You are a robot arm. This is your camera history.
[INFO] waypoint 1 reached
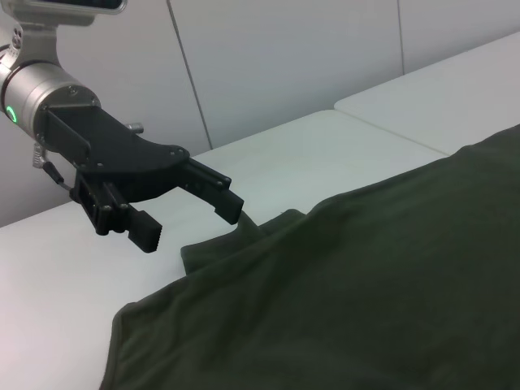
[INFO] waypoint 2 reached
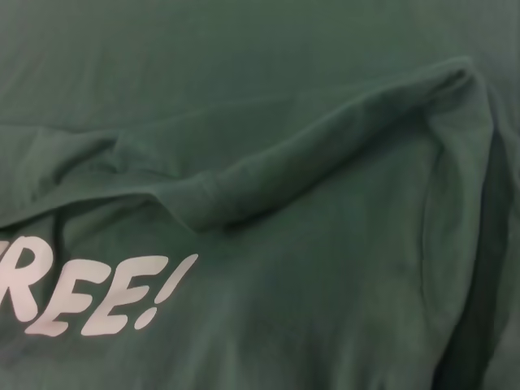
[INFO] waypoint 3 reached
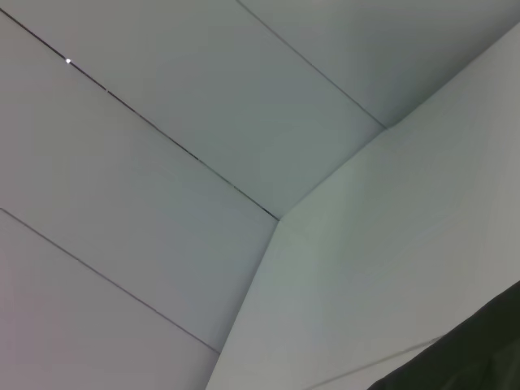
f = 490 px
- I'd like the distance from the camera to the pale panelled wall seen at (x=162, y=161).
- Around 117.2 cm.
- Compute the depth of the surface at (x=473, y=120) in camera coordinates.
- The depth is 74.5 cm.
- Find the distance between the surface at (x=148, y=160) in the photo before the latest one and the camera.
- Somewhere near 33.3 cm.
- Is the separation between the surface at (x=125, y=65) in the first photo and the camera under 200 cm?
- Yes.
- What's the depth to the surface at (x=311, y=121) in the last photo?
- 110.8 cm, roughly.
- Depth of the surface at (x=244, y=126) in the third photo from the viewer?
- The surface at (x=244, y=126) in the third photo sits about 114.4 cm away.
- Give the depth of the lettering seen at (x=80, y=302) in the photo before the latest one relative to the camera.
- It's about 29.2 cm away.
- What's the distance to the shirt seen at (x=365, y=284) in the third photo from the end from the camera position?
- Looks like 43.5 cm.
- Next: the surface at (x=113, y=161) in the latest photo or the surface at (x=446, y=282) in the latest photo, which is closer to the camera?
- the surface at (x=446, y=282) in the latest photo
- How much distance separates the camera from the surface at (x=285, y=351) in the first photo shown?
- Estimated at 38.8 cm.
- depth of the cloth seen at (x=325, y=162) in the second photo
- 27.7 cm.
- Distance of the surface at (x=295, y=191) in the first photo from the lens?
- The camera is 61.8 cm from the surface at (x=295, y=191) in the first photo.
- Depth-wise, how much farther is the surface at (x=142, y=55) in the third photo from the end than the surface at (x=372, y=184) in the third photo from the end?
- 20.6 cm behind.
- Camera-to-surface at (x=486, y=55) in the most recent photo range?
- About 87.6 cm.
